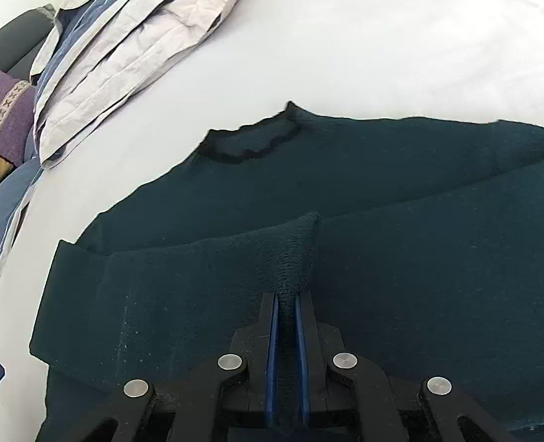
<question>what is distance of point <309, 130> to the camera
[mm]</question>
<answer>224 millimetres</answer>
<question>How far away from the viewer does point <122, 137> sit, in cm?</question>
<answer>44.5 centimetres</answer>
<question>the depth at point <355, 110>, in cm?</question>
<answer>22.2 centimetres</answer>
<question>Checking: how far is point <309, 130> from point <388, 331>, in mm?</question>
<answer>157 millimetres</answer>
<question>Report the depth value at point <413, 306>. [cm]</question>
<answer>12.8 centimetres</answer>
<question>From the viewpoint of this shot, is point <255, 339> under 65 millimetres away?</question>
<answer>no</answer>
